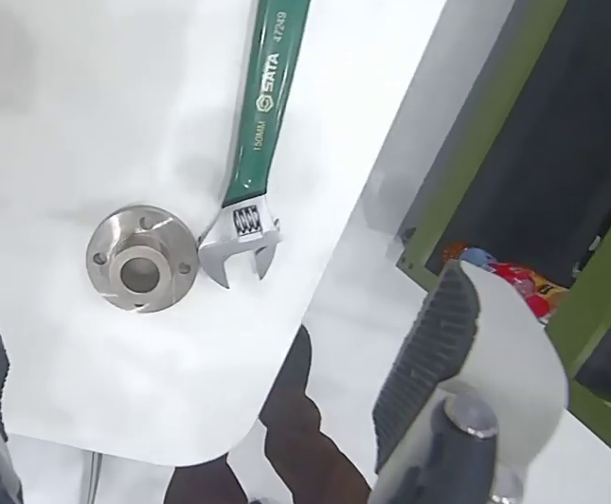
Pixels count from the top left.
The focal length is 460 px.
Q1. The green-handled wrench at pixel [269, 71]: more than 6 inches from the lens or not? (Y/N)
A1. Y

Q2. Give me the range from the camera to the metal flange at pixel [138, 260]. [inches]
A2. 8.4 inches

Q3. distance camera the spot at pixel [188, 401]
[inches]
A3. 10.1 inches

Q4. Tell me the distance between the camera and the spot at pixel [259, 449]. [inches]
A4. 42.4 inches

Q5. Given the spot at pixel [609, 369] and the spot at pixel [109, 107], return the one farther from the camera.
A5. The spot at pixel [609, 369]

